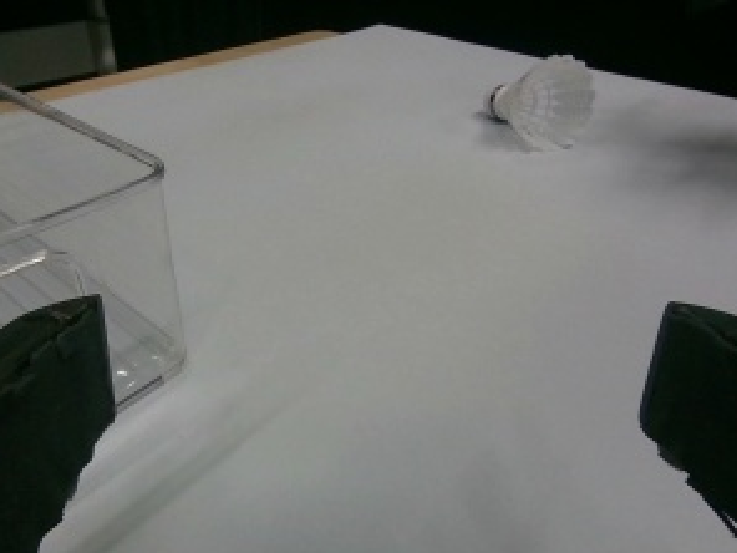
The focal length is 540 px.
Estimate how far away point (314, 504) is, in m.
0.16
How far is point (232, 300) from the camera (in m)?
0.23
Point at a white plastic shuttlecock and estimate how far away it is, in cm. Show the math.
Pixel: (544, 105)
Edges: (528, 72), (569, 146)
Apparent span = √((569 − 528)² + (146 − 72)²) = 85 px
Actual span ≈ 6.1 cm
Depth = focal length × actual span ÷ apparent span = 540 × 6.1 ÷ 85 = 38.8 cm
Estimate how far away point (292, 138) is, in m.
0.38
